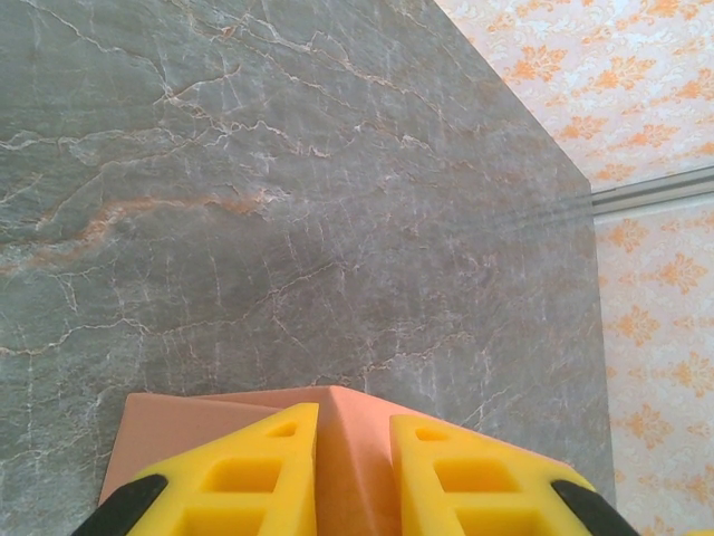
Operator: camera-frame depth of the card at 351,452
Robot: 8.5 centimeters
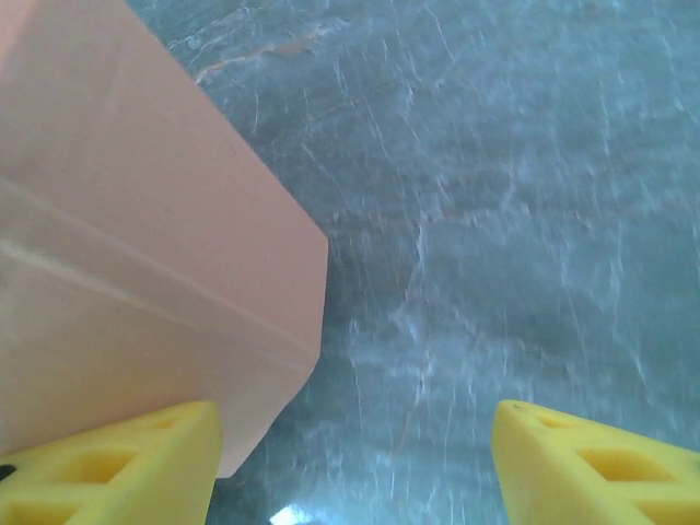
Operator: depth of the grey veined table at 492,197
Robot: 16.7 centimeters
